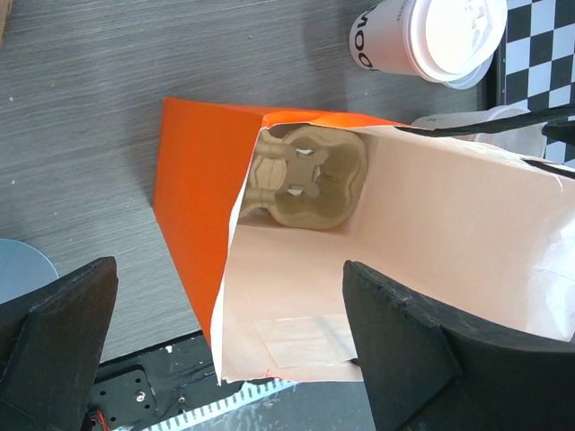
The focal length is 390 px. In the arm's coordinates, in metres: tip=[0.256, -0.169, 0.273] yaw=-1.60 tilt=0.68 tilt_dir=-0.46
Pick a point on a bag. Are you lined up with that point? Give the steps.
Bag: at (485, 229)
Spot straight below the gripper: (149, 170)
Offset right in the picture ≈ 0.194 m
Offset up in the picture ≈ -0.018 m
Picture right, in the arm's axes = (cos(yaw), sin(yaw)) = (cos(-1.60), sin(-1.60)) = (-0.029, -1.000)
Picture up, in the arm's axes = (-sin(yaw), cos(yaw)) = (1.000, -0.029)
Move = offset right × picture right + offset up × picture up = 0.194 × (-0.029, -1.000) + (-0.018) × (1.000, -0.029) = (-0.024, -0.193) m
New position = tip + move = (0.256, -0.169) + (-0.024, -0.193) = (0.232, -0.362) m
Length of the move = √((-0.024)² + (-0.193)²) = 0.194 m
Lined up (within 0.02 m)? 0.194 ≥ 0.02, so no
